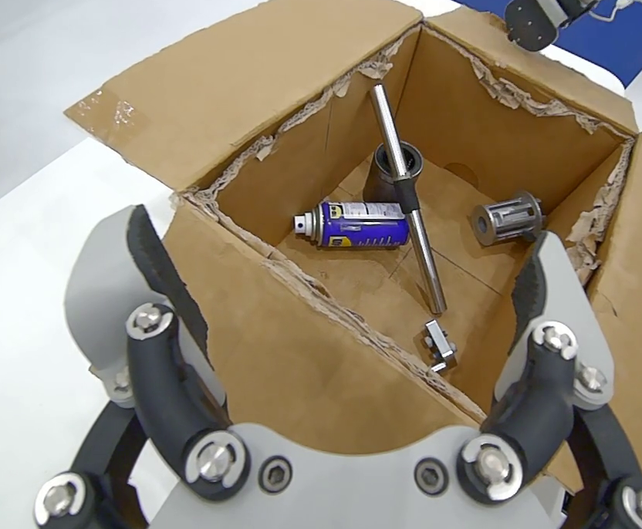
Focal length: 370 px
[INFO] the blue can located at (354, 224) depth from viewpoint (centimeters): 34.8
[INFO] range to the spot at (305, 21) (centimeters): 29.9
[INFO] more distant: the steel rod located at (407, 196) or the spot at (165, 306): steel rod located at (407, 196)
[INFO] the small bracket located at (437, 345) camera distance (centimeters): 32.8
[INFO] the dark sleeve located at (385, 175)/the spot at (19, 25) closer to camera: dark sleeve located at (385, 175)
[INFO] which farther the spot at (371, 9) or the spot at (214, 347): spot at (371, 9)
